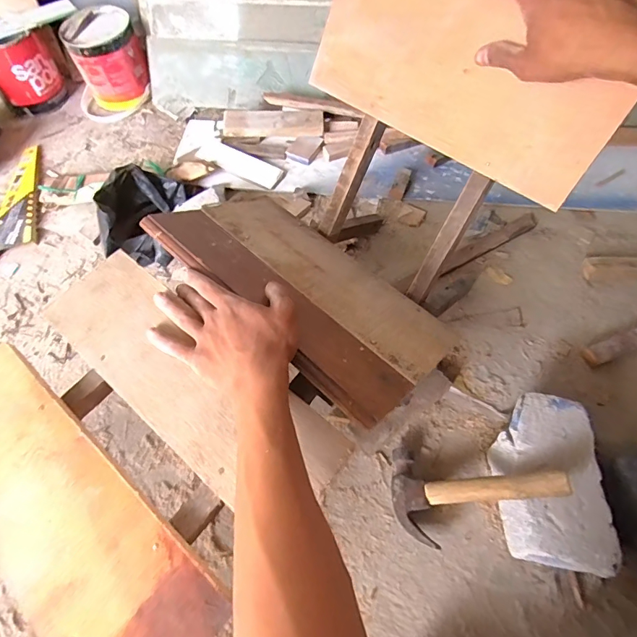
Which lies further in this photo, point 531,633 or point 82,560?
point 531,633

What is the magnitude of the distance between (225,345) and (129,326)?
125 millimetres

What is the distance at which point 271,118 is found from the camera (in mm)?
897

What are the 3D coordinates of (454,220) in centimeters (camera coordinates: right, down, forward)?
(16.8, -12.1, 51.7)

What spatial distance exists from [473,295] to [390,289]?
0.259 m

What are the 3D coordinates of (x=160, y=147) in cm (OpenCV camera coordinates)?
(-35.6, -38.4, 93.4)

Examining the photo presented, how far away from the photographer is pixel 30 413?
1.319 feet

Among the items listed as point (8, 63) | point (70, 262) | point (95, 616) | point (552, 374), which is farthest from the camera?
point (8, 63)

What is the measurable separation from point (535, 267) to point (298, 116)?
0.573 metres

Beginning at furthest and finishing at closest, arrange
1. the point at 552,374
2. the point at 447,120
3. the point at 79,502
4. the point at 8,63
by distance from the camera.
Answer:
1. the point at 8,63
2. the point at 552,374
3. the point at 447,120
4. the point at 79,502

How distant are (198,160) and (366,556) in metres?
0.773

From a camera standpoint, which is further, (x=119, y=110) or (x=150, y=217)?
(x=119, y=110)

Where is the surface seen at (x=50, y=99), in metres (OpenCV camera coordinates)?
(-0.634, -0.517, 0.978)

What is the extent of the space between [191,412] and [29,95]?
97.2cm

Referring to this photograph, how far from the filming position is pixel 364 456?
61.6cm

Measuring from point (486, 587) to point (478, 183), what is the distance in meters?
0.510

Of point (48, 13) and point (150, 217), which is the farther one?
point (48, 13)

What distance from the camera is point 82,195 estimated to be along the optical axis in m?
0.842

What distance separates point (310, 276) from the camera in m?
0.515

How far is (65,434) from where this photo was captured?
0.393 meters

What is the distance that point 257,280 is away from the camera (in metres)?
0.463

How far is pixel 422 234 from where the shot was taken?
83.3 cm

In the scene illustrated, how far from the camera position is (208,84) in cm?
95.7
